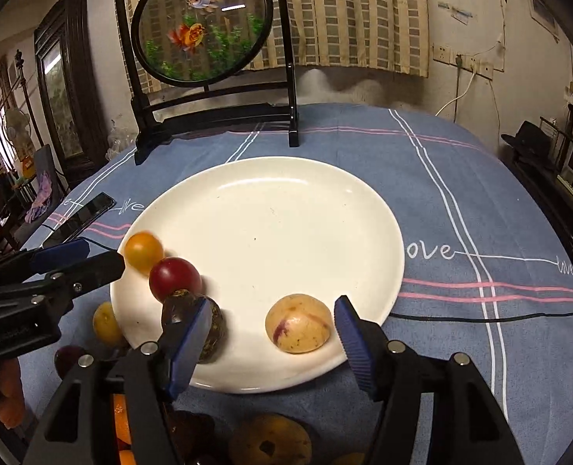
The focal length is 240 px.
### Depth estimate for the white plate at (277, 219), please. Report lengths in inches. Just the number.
9.4

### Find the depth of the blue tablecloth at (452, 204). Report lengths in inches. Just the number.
9.2

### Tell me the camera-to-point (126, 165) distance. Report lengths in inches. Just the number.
16.6

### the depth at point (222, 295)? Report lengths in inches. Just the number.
7.1

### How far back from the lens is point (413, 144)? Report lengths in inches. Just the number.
13.6

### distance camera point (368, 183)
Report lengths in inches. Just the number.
11.0

